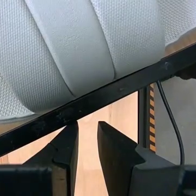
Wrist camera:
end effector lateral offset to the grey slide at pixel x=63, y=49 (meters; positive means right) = -0.015
